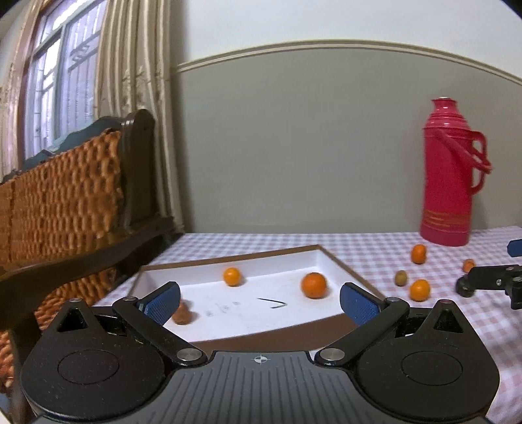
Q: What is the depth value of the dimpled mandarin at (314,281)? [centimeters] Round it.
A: 34 centimeters
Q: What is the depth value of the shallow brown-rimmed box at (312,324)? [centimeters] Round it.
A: 23 centimeters
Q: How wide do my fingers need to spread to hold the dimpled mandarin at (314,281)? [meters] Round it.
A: 0.04 meters
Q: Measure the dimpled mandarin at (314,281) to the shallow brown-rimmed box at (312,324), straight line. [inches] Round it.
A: 5 inches
